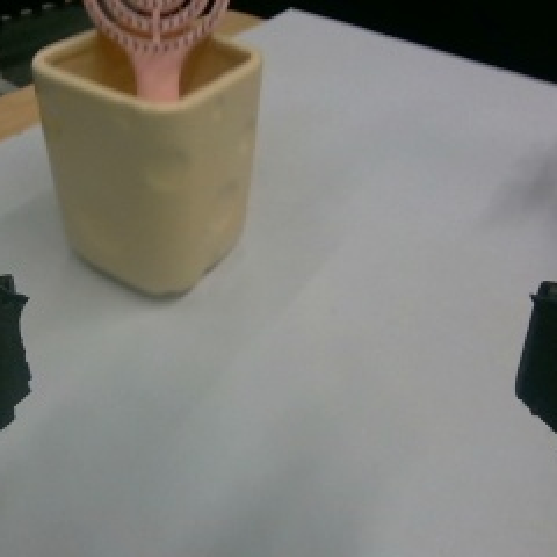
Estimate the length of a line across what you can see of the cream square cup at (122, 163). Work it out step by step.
True span: about 9.8 cm
Opposite edges: (50, 162), (252, 165)
Apparent span = sqrt((252 - 50)^2 + (165 - 162)^2) = 202 px
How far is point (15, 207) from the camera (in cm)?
31.9
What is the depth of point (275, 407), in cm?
23.0
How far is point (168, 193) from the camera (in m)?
0.214
